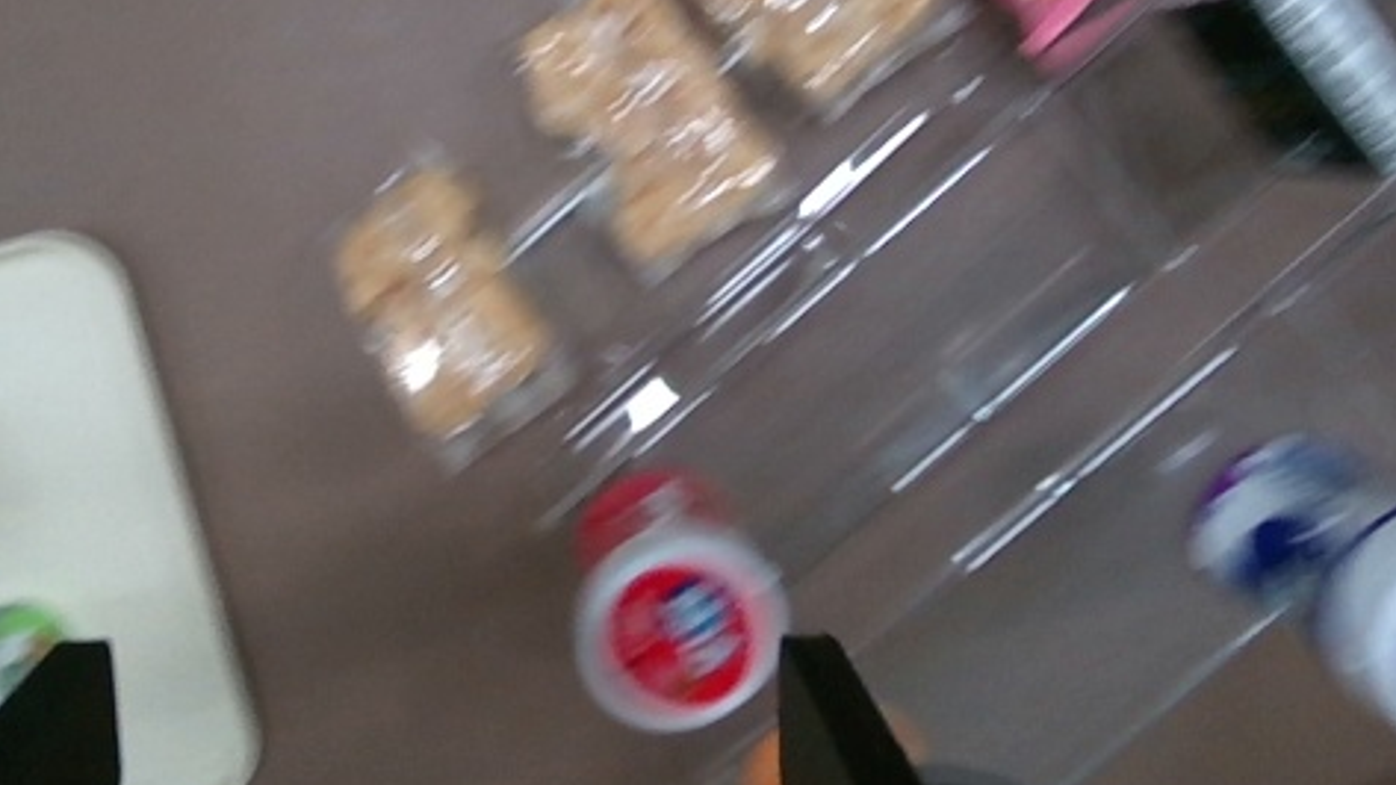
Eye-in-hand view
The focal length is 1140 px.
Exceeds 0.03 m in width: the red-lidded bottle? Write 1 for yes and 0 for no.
1
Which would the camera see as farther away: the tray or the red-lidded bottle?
tray
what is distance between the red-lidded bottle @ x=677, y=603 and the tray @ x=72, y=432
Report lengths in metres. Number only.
0.299
